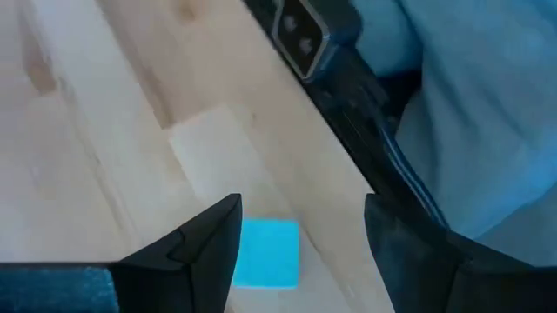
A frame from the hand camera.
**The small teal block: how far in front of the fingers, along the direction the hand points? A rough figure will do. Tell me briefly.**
It's 9 millimeters.

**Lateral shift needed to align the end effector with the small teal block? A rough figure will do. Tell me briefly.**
Just about 17 millimeters to the left.

